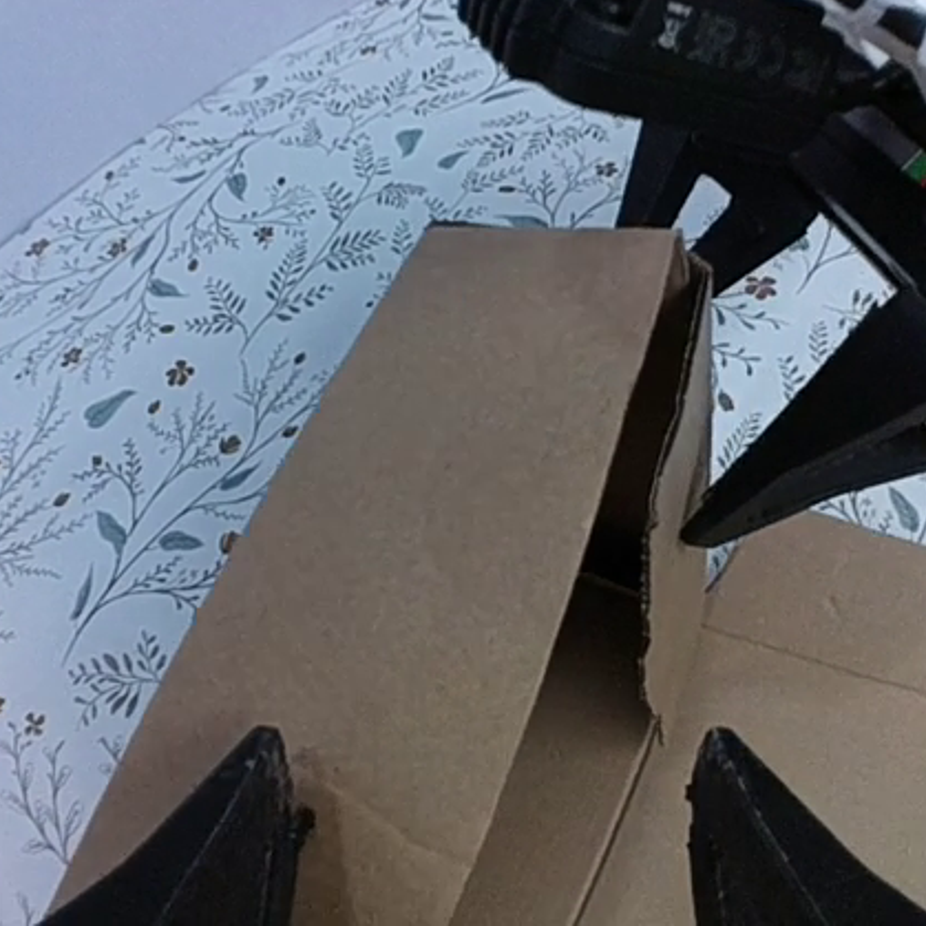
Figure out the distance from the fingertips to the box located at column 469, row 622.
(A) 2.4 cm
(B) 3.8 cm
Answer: (A)
